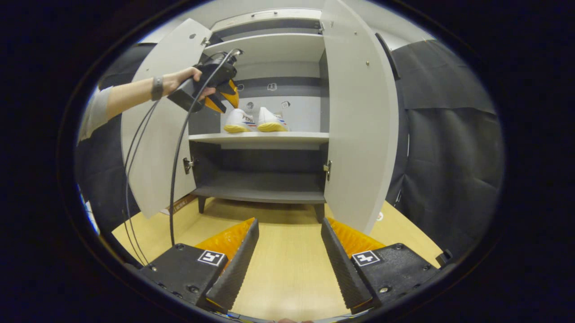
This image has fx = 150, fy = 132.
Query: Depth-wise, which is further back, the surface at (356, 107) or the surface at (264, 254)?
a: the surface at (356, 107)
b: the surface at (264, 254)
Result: b: the surface at (264, 254)
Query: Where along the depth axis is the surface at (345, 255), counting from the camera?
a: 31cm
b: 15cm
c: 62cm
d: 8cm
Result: d: 8cm
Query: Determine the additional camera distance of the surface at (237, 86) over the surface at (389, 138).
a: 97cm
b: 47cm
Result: b: 47cm
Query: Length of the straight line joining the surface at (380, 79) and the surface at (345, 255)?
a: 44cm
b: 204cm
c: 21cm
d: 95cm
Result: c: 21cm
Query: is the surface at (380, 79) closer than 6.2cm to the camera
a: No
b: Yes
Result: a: No
